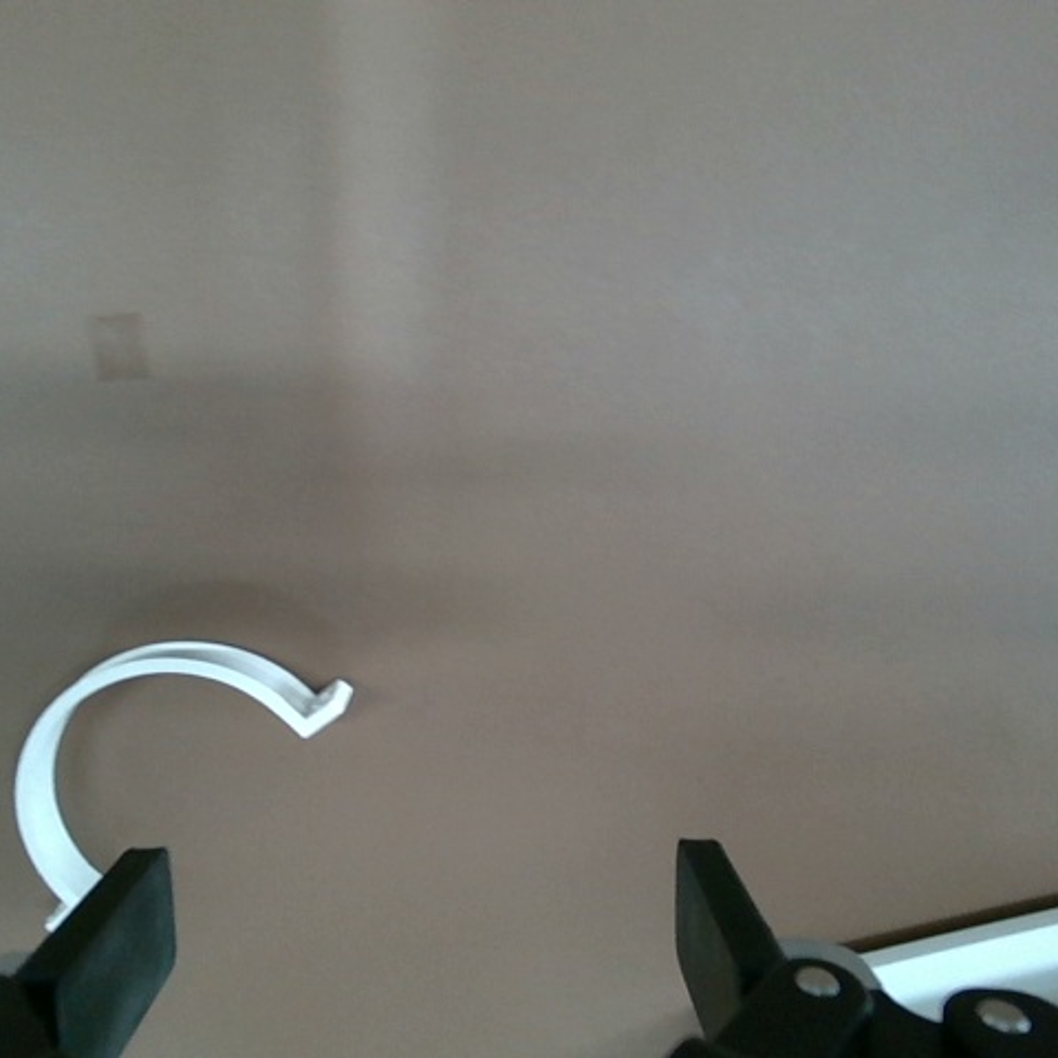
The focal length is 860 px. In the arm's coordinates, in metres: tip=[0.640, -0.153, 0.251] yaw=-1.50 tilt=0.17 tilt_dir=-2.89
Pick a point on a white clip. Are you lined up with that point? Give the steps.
White clip: at (40, 772)
Where the gripper would land: (443, 532)
Offset right in the picture ≈ -0.205 m
Offset up in the picture ≈ -0.115 m
Picture right, in the arm's axes = (cos(yaw), sin(yaw)) = (cos(-1.50), sin(-1.50)) = (0.071, -0.997)
Picture up, in the arm's axes = (-sin(yaw), cos(yaw)) = (0.997, 0.071)
Move = offset right × picture right + offset up × picture up = -0.205 × (0.071, -0.997) + (-0.115) × (0.997, 0.071) = (-0.129, 0.196) m
New position = tip + move = (0.640, -0.153) + (-0.129, 0.196) = (0.511, 0.043) m
Distance to move = √((-0.129)² + 0.196²) = 0.235 m
Lined up (within 0.02 m)? 0.235 ≥ 0.02, so no
